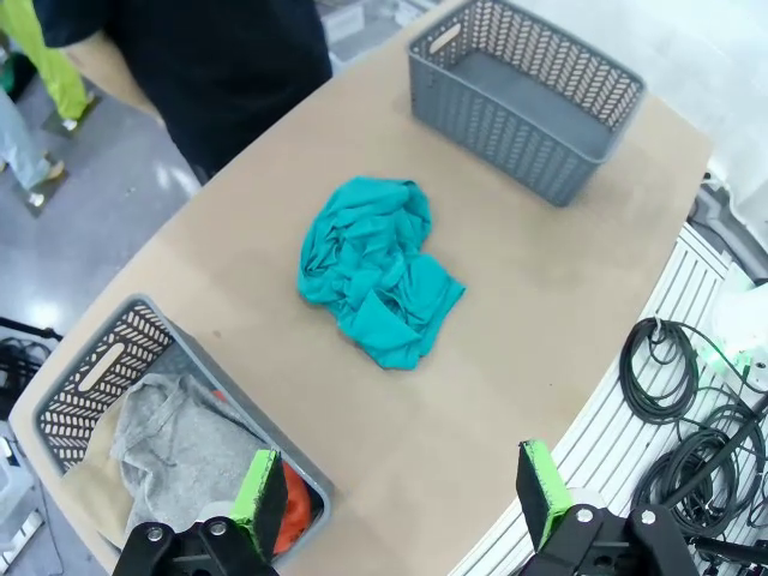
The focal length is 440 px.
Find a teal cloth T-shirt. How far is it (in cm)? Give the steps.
Pixel: (388, 293)
Endpoints: (323, 209), (444, 316)
Span in pixels = sqrt((444 - 323)^2 + (316 - 209)^2) = 162 px
Physical span: about 20.0 cm
Distance from the camera = focal length * physical span / span in pixels = 440 * 20.0 / 162 = 54.3 cm
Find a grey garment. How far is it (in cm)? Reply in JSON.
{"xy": [185, 449], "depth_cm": 34.2}
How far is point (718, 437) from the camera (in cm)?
56.2
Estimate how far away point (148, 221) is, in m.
1.55
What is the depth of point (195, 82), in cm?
55.7
